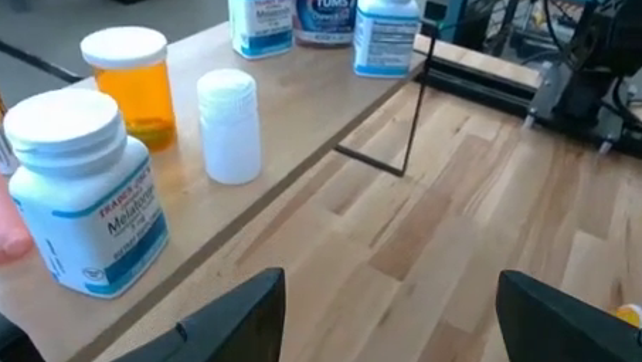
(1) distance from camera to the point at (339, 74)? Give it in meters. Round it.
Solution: roughly 0.41m
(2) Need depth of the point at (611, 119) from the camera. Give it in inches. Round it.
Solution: roughly 24in
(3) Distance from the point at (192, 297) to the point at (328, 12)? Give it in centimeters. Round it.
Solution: roughly 28cm
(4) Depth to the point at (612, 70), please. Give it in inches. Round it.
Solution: roughly 23in
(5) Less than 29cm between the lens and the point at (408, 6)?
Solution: no
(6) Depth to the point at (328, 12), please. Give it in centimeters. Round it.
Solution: roughly 43cm
